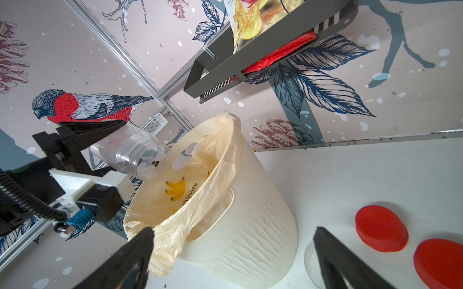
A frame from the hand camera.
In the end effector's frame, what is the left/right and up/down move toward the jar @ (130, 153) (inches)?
Left by 6.1 inches, then down by 1.3 inches
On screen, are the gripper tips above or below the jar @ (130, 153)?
Below
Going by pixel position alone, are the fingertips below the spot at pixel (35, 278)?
No
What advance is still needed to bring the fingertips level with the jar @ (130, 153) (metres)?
0.146 metres
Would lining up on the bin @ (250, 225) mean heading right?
Yes
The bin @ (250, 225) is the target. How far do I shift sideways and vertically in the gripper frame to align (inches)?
Right by 1.1 inches, then down by 5.6 inches
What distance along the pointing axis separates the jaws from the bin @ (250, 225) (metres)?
0.119 metres
